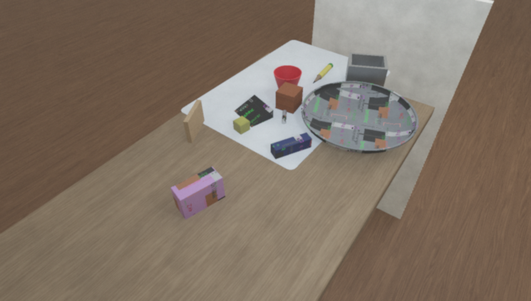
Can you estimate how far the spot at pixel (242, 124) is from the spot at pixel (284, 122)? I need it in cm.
10.5 cm
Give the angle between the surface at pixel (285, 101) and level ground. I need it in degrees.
90°
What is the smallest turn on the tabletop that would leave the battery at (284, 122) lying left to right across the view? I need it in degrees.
85°
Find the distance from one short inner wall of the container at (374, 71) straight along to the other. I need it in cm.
8.3 cm
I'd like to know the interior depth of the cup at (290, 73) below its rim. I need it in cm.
4.6 cm
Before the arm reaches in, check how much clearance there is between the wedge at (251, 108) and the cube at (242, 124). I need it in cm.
0.9 cm
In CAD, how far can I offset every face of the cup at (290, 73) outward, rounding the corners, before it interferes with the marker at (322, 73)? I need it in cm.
4.7 cm
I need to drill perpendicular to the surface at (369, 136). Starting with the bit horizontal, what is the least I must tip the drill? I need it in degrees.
90°
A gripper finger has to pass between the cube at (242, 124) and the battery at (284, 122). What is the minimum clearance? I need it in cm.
7.8 cm
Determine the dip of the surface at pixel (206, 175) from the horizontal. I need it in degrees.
0°
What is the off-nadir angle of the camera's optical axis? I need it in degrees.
47°
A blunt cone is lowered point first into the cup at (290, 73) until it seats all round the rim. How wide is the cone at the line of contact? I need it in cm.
7.0 cm
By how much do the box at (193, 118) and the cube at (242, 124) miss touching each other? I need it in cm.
7.9 cm
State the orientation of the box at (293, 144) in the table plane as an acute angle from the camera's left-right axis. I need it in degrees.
25°
